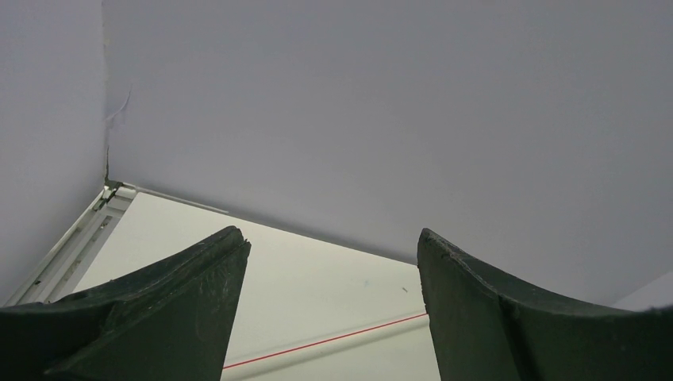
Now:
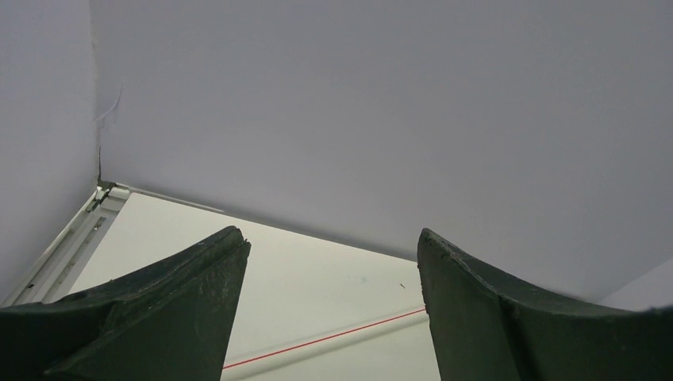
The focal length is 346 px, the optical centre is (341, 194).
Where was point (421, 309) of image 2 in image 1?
[424, 313]
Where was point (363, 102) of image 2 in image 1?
[368, 106]
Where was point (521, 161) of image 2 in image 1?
[525, 166]
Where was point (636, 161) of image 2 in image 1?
[642, 168]
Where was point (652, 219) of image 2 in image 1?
[658, 226]
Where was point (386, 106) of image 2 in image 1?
[390, 110]
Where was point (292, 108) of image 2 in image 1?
[297, 110]
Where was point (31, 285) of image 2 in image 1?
[38, 282]
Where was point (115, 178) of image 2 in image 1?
[122, 177]
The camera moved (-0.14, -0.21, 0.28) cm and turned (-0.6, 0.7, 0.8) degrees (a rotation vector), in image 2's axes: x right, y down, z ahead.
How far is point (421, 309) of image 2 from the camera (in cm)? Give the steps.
In image 1: (424, 313)
Lens distortion: small
Without the rotation = (424, 313) rotated by (0.6, -0.7, -0.8) degrees = (421, 307)
Parallax in y = 307 - 309 = -2 px, too small to triangulate
Depth by eye: about 62.0 cm
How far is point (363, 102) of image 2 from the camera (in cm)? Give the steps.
In image 1: (368, 106)
Lens distortion: small
Without the rotation = (368, 106) rotated by (0.6, -0.7, -0.8) degrees = (363, 102)
Parallax in x = 363 - 363 = 0 px, too small to triangulate
Depth by eye: about 50.3 cm
